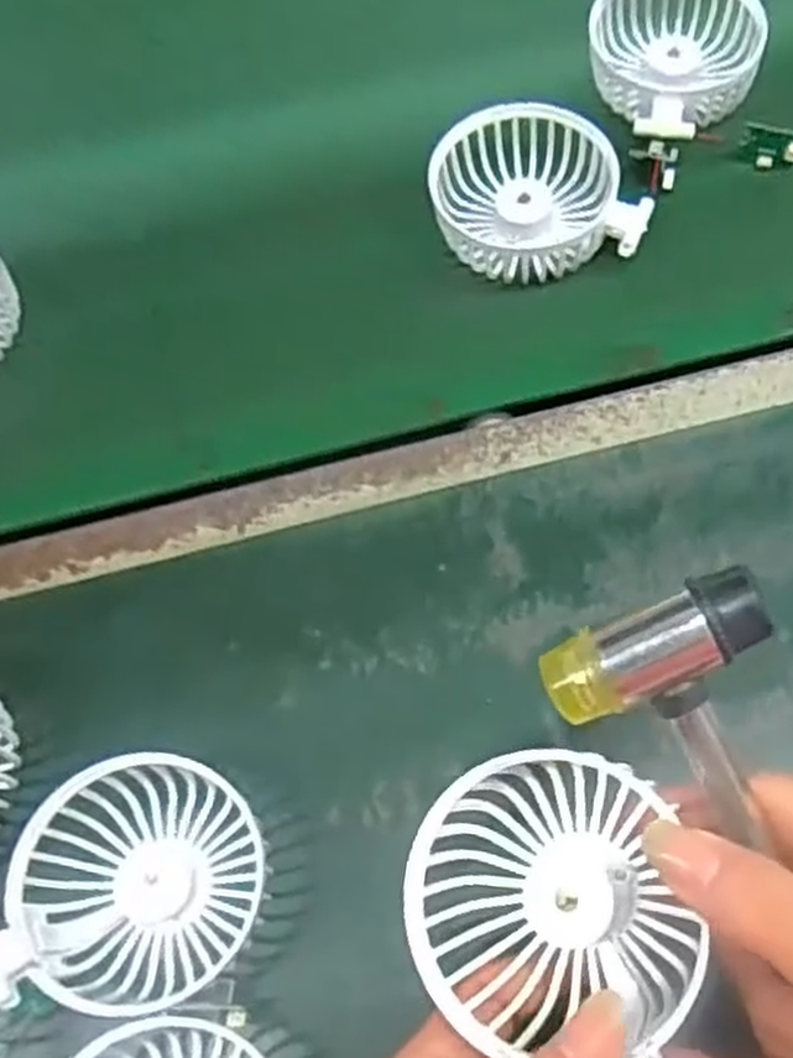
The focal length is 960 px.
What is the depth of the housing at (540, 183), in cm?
47.0
